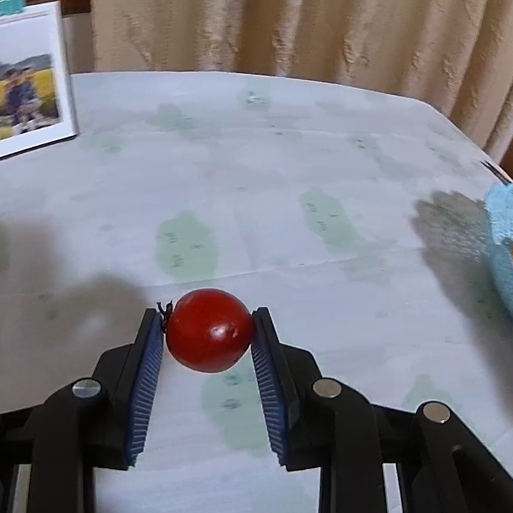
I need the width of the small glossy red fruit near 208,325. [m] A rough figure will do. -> Approx. 0.03 metres
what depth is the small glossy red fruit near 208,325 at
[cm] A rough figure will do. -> Approx. 11 centimetres
